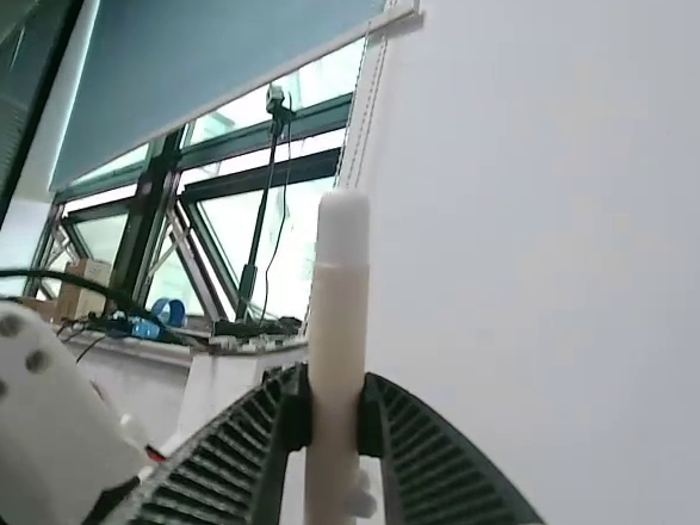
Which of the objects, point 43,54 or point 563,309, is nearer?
point 563,309

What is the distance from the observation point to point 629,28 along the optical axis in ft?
1.74

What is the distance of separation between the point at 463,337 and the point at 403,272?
0.401ft

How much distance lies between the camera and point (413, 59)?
748mm

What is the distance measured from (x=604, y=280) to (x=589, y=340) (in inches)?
2.19

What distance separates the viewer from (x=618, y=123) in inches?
20.15

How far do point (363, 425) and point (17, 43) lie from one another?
3.12m

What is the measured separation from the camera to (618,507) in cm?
41.7

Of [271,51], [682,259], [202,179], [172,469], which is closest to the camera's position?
[172,469]

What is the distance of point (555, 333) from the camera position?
49.8cm

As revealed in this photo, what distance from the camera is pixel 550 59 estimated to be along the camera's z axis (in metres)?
0.59

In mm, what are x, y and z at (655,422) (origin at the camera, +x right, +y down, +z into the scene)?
(241, 127, 416)

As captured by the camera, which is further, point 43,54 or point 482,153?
point 43,54

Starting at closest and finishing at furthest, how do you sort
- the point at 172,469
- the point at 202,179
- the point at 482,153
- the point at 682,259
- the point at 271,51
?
1. the point at 172,469
2. the point at 682,259
3. the point at 482,153
4. the point at 271,51
5. the point at 202,179

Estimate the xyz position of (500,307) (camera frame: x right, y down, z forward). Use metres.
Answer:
(0.155, 0.046, 0.547)

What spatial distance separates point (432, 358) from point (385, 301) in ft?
0.34

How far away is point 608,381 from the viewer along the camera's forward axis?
45.1cm

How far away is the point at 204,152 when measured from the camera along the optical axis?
169.5cm

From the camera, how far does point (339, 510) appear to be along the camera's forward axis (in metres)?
0.13

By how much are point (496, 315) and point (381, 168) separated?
0.938ft

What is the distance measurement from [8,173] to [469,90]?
2563 mm

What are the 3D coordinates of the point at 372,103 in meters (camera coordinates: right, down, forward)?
(0.033, -0.233, 0.789)

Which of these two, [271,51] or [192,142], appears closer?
[271,51]
